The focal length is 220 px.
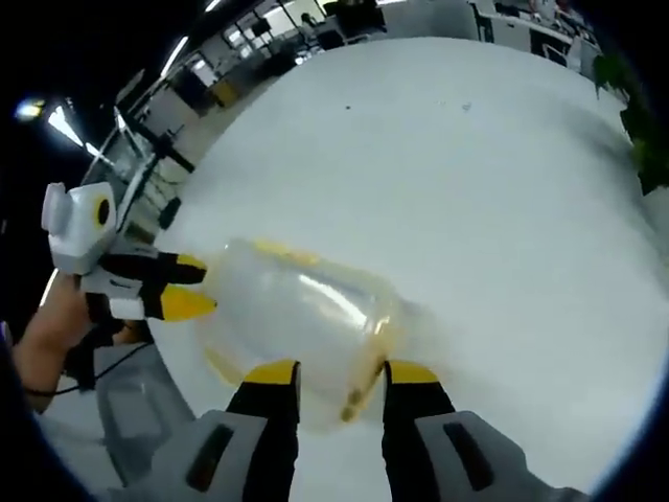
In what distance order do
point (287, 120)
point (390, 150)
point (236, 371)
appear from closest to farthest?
point (236, 371)
point (390, 150)
point (287, 120)

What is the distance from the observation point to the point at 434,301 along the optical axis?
17.8 cm

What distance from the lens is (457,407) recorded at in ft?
0.438

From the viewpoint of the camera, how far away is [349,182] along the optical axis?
26.7 centimetres

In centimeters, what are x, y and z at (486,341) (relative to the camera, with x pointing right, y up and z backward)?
(12.4, -7.1, -14.6)

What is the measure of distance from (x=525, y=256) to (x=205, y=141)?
4.285 m

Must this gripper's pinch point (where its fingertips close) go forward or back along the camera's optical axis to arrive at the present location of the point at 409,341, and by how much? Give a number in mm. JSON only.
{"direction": "forward", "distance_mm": 46}

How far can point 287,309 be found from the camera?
228 millimetres

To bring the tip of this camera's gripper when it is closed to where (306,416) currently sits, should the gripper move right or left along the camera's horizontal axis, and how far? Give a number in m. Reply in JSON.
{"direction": "left", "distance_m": 0.043}

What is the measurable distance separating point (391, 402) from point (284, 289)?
0.189 m

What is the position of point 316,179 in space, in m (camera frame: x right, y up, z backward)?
(-0.032, 0.108, -0.293)

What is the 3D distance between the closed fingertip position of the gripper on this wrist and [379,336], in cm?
5.3

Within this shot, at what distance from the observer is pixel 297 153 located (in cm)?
34.1

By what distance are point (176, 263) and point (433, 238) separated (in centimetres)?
26.3

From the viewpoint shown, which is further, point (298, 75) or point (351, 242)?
point (298, 75)

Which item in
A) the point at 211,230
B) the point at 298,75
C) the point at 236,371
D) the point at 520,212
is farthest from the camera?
the point at 298,75

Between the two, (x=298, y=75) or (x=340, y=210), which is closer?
(x=340, y=210)

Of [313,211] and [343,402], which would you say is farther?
[313,211]

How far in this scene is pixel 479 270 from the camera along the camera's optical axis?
0.171 metres

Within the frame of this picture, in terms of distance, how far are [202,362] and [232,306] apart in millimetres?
107

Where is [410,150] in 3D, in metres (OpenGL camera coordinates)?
(0.092, 0.139, -0.253)

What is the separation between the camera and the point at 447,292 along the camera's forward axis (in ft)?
0.577

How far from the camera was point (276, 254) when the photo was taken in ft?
0.869

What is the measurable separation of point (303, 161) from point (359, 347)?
0.280 metres

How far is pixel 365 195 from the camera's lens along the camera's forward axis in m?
0.250

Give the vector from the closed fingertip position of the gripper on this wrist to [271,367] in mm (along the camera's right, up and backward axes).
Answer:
(-44, 2, 34)

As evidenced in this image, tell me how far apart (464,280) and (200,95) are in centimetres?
586.6
